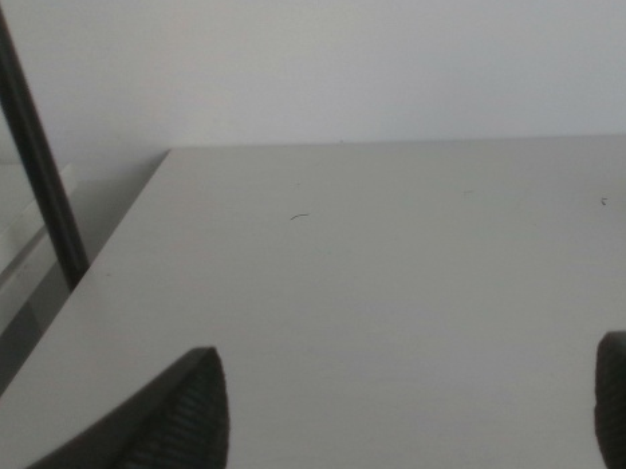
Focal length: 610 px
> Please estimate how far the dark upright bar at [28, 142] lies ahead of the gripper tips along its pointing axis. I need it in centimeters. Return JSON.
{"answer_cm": 29.9}
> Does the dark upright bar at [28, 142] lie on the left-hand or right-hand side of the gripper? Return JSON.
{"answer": "left"}
